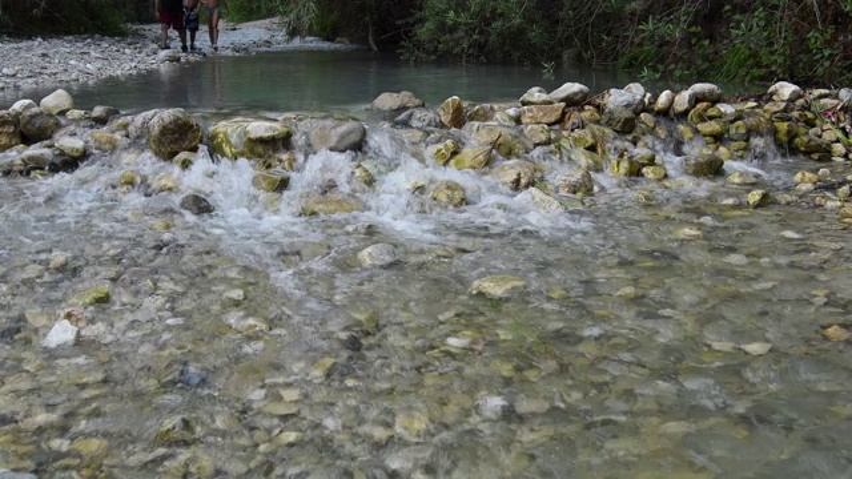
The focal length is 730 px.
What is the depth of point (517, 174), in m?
5.102
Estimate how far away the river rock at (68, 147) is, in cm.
526.2
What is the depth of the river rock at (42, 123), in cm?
562.5
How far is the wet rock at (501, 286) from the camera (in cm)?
324.8
